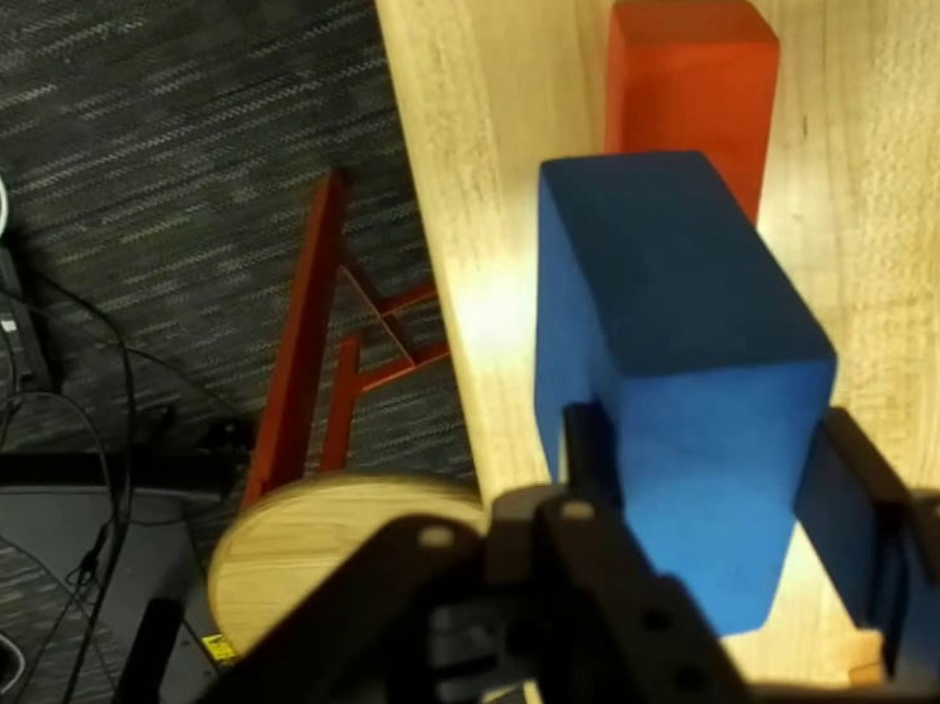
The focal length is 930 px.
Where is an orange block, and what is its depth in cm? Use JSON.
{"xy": [691, 71], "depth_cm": 21.7}
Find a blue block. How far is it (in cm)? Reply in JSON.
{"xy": [680, 338], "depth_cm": 15.1}
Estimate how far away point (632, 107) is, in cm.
22.2
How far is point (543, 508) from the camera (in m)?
0.126
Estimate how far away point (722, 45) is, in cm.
21.3
